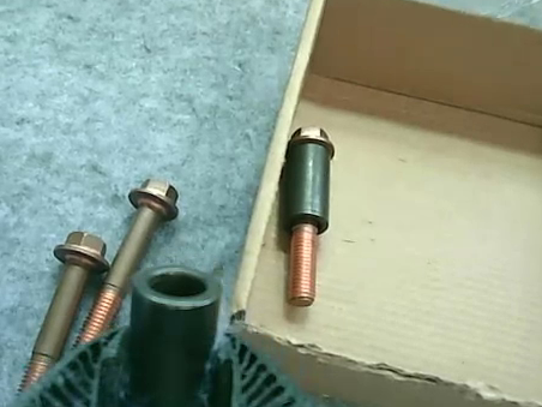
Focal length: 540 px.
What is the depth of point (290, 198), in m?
0.210
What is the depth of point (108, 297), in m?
0.193
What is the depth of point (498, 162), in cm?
24.2
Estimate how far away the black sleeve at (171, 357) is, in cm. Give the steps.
Actual span ~ 1.9 cm
Edges: (121, 351), (208, 363)
Span in pixels = sqrt((208 - 121)**2 + (363 - 351)**2) = 88 px
Depth = focal length * actual span / span in pixels = 540 * 1.9 / 88 = 11.7 cm
